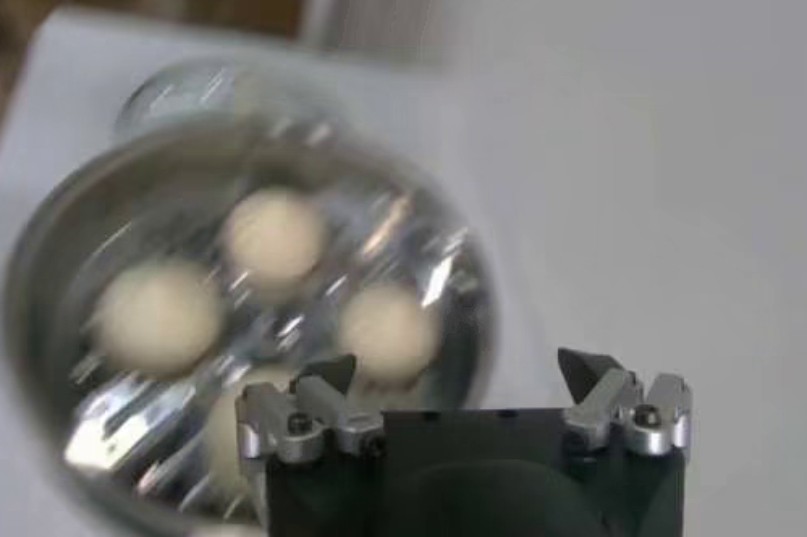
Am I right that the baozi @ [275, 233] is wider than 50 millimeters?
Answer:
Yes
